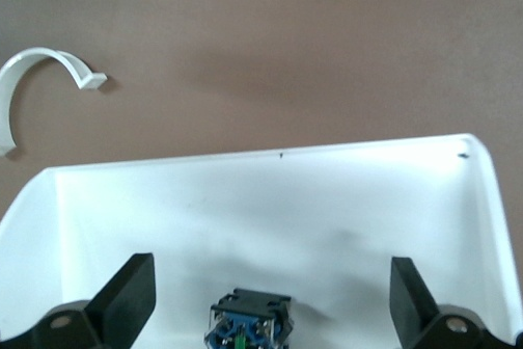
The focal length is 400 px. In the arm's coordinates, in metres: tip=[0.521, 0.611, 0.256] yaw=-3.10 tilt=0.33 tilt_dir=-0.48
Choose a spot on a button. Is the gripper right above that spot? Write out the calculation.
Button: at (246, 333)
Going straight down, the gripper lands at: (308, 235)
Error right in the image ≈ -0.023 m
Error up in the image ≈ -0.041 m
Image right, in the arm's axes = (cos(yaw), sin(yaw)) = (cos(-3.10), sin(-3.10)) = (-0.999, -0.042)
Image up, in the arm's axes = (-sin(yaw), cos(yaw)) = (0.042, -0.999)
Move = error right × image right + error up × image up = -0.023 × (-0.999, -0.042) + (-0.041) × (0.042, -0.999) = (0.021, 0.042) m
Goal = tip + move = (0.521, 0.611) + (0.021, 0.042) = (0.542, 0.653) m
Distance to move = √(0.021² + 0.042²) = 0.047 m
Lined up (within 0.02 m)? 0.047 ≥ 0.02, so no
